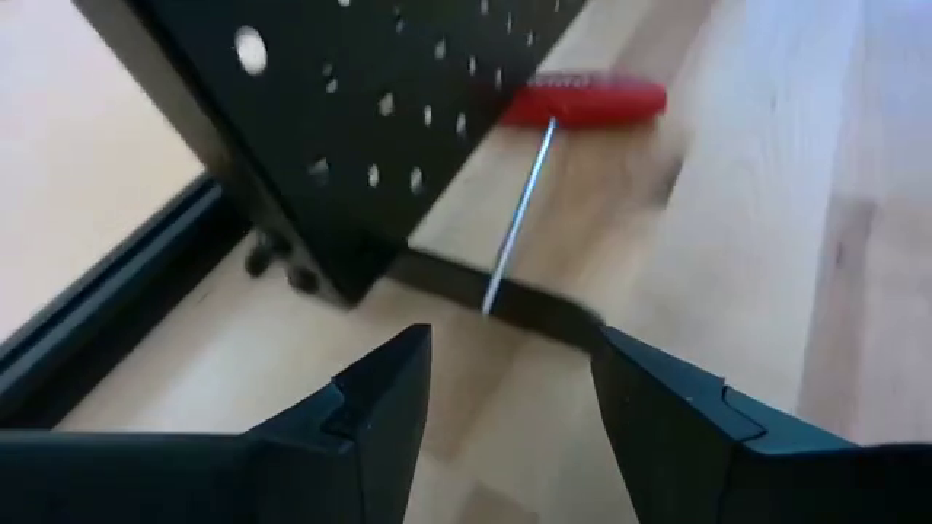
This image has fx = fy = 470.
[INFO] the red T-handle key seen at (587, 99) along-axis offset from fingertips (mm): 101
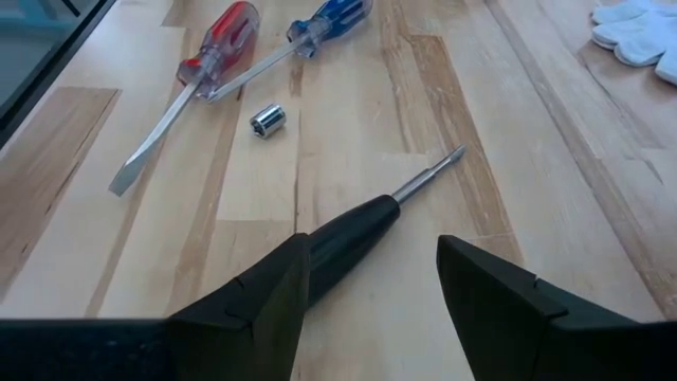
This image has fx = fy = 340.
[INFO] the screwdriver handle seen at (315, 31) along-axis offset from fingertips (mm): 220
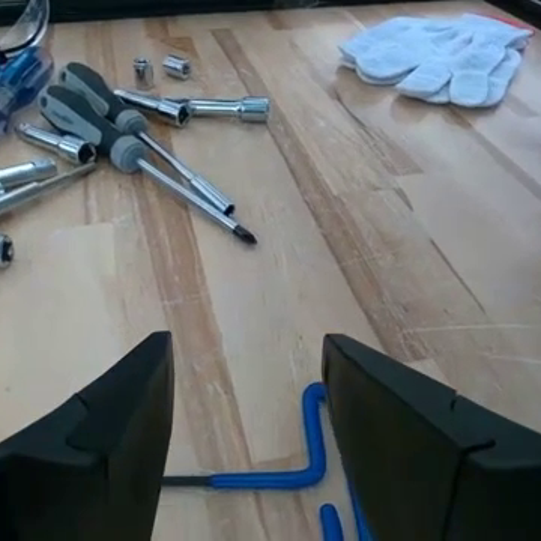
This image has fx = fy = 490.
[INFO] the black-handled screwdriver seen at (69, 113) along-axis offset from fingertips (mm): 243
